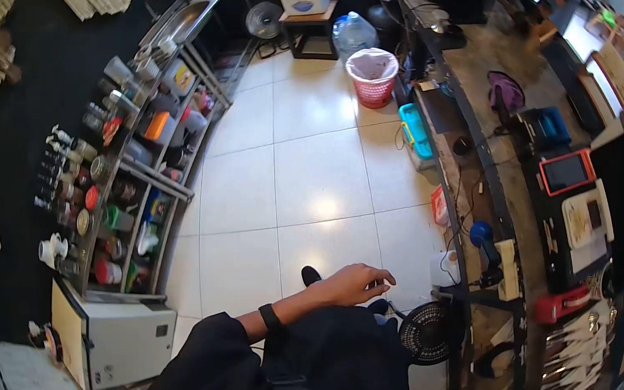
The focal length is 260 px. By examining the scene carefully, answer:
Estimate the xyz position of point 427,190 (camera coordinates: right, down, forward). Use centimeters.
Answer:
(72.5, -2.3, 150.9)

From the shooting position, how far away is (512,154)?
0.548 metres

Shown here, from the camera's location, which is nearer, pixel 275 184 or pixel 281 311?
pixel 281 311

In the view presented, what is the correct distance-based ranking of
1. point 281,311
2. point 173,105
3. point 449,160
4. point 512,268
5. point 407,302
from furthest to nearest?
point 173,105, point 407,302, point 449,160, point 512,268, point 281,311

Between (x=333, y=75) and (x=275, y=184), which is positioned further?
(x=333, y=75)

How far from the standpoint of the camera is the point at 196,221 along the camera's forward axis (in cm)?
186.7

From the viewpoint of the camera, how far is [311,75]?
207.4cm

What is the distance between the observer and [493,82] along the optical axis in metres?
0.604

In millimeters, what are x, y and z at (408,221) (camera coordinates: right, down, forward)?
(593, 171, 1511)

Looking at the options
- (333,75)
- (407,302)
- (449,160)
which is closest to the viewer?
(449,160)

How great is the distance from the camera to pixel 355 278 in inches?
17.01

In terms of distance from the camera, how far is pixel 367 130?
5.653 ft

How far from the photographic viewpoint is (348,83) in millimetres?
1933

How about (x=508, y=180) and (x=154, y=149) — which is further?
(x=154, y=149)

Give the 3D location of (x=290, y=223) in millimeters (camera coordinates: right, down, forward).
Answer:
(-139, 187, 1685)

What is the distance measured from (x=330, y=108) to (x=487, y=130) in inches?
60.39

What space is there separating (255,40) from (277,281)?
2272 mm

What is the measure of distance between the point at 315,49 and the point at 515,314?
2.416 metres

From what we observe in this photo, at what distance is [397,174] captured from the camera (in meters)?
1.600

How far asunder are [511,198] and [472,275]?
0.515m

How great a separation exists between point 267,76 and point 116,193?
1620mm

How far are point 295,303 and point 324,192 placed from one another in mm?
1272

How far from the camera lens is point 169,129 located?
1535 mm
